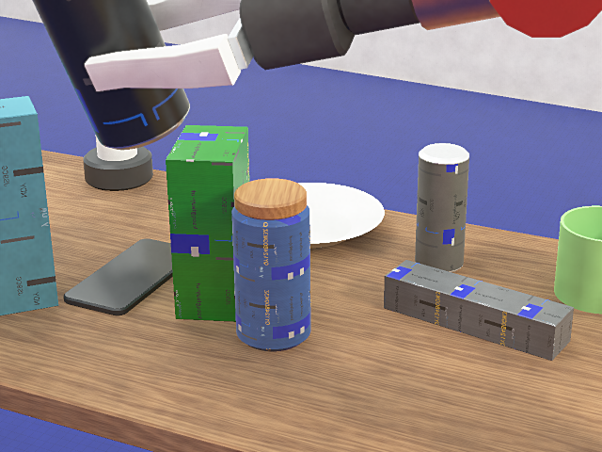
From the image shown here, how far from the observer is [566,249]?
45.20 inches

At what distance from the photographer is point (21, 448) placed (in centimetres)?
251.0

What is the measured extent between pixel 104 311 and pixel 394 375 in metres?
0.309

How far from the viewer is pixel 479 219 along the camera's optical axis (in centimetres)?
359.3

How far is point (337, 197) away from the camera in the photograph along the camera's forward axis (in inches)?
54.73

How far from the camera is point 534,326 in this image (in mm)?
1065

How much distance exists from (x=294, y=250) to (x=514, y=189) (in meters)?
2.862

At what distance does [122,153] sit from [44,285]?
328mm

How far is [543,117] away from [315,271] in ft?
11.144

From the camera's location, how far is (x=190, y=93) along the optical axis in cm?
478.1

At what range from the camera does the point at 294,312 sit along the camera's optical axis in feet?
3.514

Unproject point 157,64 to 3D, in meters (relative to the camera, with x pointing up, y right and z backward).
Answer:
(0.095, -0.085, -0.673)

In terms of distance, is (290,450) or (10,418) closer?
(290,450)

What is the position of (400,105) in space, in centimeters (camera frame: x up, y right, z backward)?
(48.6, 40.2, -461.1)

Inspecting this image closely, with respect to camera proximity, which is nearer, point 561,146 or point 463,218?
point 463,218

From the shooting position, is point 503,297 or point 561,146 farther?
point 561,146

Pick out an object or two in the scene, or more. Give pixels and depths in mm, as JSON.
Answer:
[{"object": "jar", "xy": [272, 264], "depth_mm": 1043}, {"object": "phone", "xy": [124, 279], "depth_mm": 1210}]

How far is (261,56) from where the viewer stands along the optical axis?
0.674 meters
